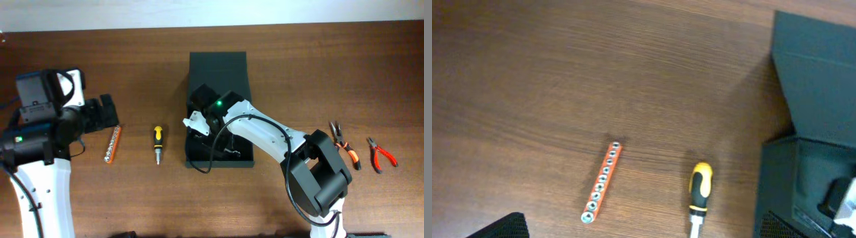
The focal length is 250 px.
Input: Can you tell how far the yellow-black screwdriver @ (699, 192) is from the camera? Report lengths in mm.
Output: 345
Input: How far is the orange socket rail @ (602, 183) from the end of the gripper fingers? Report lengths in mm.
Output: 264
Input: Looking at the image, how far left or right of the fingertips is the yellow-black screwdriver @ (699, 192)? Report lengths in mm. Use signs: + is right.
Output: 75
